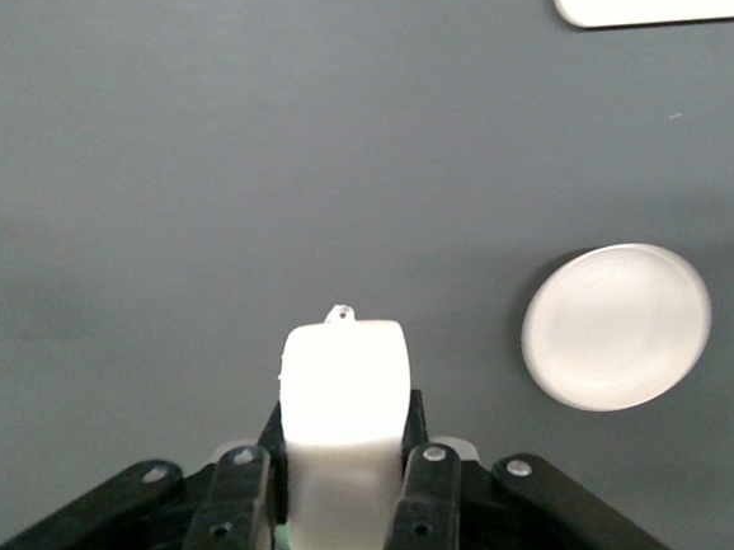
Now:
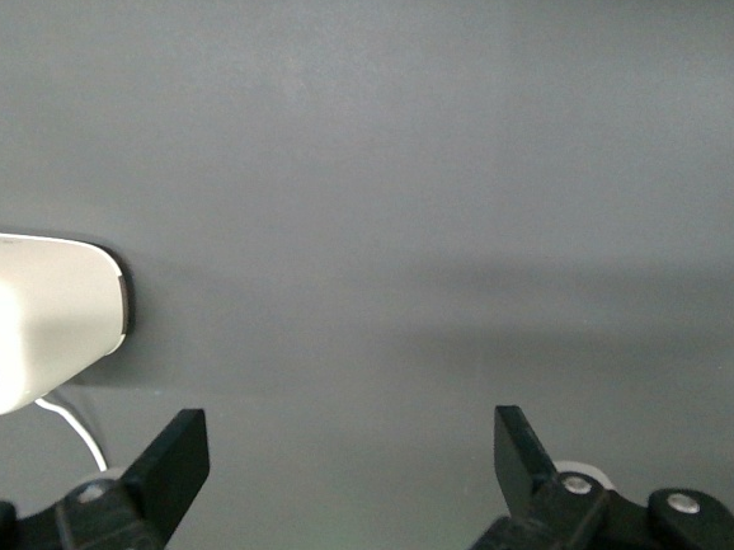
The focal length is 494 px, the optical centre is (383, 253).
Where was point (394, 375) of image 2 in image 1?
[194, 303]
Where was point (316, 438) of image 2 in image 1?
[131, 375]
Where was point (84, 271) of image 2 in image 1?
out of view
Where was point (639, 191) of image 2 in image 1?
[401, 92]
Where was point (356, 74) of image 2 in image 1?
out of view
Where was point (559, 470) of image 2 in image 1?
on the gripper
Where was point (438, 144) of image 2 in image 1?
[194, 60]
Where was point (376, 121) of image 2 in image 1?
[127, 41]
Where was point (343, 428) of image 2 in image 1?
[155, 362]
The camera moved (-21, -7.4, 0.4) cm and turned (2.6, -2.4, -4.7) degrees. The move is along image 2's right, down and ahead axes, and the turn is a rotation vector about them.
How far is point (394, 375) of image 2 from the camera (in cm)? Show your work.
In image 1: (194, 303)
Lens distortion: small
With the camera's turn undone = (194, 303) rotated by (-2.6, 2.4, 4.7) degrees = (212, 310)
Disparity in x = 212 − 394 = -182 px
Pixels from centre = 212 − 383 = -171 px
Depth = (focal length × move right − pixels from centre × move ahead) ÷ disparity = (494 × (-21) − (-171) × 0.4) ÷ (-182) = (-10374 − (-68.4)) ÷ (-182) = -10305.6 ÷ (-182) = 56.6 cm
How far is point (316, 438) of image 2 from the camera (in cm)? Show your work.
In image 1: (131, 375)
Lens distortion: small
With the camera's turn undone = (131, 375) rotated by (-2.6, 2.4, 4.7) degrees = (144, 376)
Disparity in x = 144 − 316 = -172 px
Pixels from centre = 144 − 383 = -239 px
Depth = (focal length × move right − pixels from centre × move ahead) ÷ disparity = (494 × (-21) − (-239) × 0.4) ÷ (-172) = (-10374 − (-95.6)) ÷ (-172) = -10278.4 ÷ (-172) = 59.8 cm
